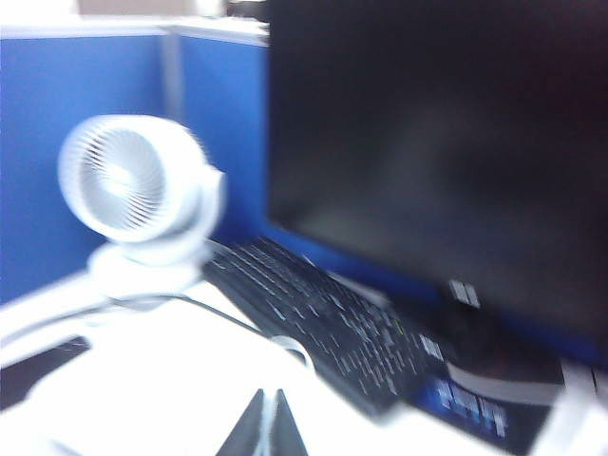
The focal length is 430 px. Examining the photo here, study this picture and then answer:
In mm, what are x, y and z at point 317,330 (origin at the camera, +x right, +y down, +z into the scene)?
(11, 141, 588)

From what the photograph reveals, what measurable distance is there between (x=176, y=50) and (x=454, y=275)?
644mm

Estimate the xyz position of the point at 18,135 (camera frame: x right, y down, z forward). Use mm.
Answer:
(-441, -138, 656)

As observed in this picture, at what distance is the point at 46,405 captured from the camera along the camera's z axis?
505 mm

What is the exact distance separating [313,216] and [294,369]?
205 millimetres

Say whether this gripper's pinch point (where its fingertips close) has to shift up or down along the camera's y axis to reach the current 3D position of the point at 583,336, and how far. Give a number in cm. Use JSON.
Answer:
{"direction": "down", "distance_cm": 7.6}

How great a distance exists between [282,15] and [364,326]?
1.328 feet

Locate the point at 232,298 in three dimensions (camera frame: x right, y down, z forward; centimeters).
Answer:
(-12.1, 11.3, 67.8)

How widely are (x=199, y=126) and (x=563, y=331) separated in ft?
2.26

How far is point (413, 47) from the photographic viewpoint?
0.43 meters

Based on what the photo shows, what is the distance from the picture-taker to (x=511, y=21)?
37.4cm

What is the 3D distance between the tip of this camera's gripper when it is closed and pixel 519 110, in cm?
38.9

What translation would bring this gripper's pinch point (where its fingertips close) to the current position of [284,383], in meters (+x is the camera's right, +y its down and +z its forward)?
(-0.023, 0.162, 0.456)

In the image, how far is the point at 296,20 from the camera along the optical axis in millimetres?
489

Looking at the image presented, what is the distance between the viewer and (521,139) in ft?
1.33

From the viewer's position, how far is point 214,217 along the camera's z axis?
76.9cm

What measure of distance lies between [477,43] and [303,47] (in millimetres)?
193

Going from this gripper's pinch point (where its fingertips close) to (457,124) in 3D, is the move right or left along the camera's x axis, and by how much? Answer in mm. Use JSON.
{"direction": "right", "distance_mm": 156}

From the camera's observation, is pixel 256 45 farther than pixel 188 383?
Yes

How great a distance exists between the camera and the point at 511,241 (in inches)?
17.63

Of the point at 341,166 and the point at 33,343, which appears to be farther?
the point at 33,343

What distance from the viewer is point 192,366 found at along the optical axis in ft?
1.88

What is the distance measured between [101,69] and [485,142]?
641 millimetres

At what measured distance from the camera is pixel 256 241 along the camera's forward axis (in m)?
0.82

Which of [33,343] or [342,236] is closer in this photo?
[342,236]
